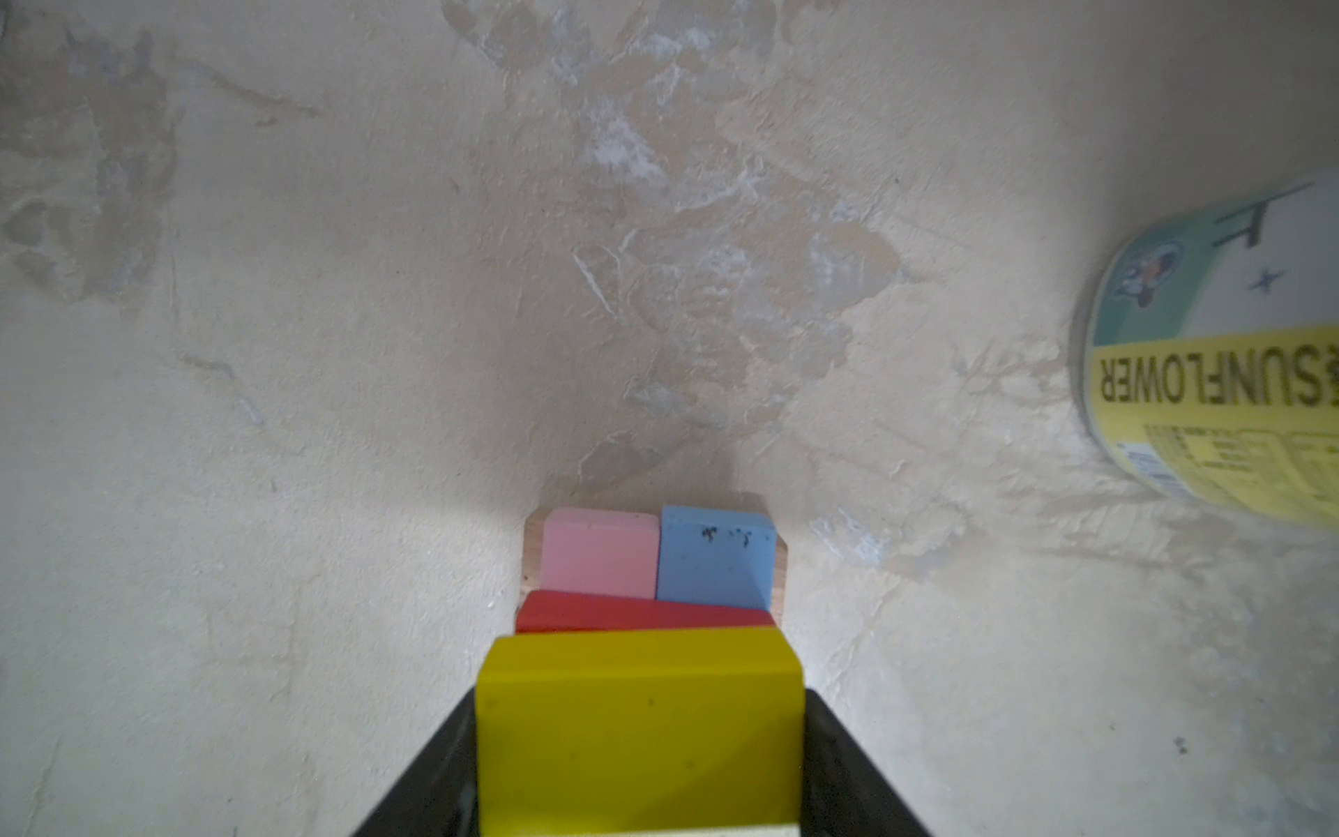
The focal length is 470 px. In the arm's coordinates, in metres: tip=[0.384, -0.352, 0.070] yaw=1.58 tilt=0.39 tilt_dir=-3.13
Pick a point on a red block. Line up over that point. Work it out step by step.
Red block: pixel (637, 613)
Going straight down, the gripper lands at: (639, 675)
Error right in the picture ≈ -0.001 m
Error up in the picture ≈ 0.004 m
Picture right, in the arm's axes = (cos(yaw), sin(yaw)) = (cos(1.58), sin(1.58)) = (-0.009, 1.000)
Picture up, in the arm's axes = (-sin(yaw), cos(yaw)) = (-1.000, -0.009)
Move = error right × picture right + error up × picture up = -0.001 × (-0.009, 1.000) + 0.004 × (-1.000, -0.009) = (-0.004, -0.001) m
Target = tip + move = (0.384, -0.352) + (-0.004, -0.001) = (0.380, -0.353) m
Length of the move = √((-0.004)² + (-0.001)²) = 0.004 m
Lined up before moving (within 0.02 m)? 0.004 < 0.02, so yes
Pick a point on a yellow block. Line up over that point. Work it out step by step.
Yellow block: pixel (637, 745)
Going straight down, the gripper lands at: (639, 675)
Error right in the picture ≈ -0.001 m
Error up in the picture ≈ -0.006 m
Picture right, in the arm's axes = (cos(yaw), sin(yaw)) = (cos(1.58), sin(1.58)) = (-0.009, 1.000)
Picture up, in the arm's axes = (-sin(yaw), cos(yaw)) = (-1.000, -0.009)
Move = error right × picture right + error up × picture up = -0.001 × (-0.009, 1.000) + (-0.006) × (-1.000, -0.009) = (0.006, -0.001) m
Target = tip + move = (0.384, -0.352) + (0.006, -0.001) = (0.390, -0.353) m
Length of the move = √(0.006² + (-0.001)²) = 0.006 m
Lined up before moving (within 0.02 m)? 0.006 < 0.02, so yes
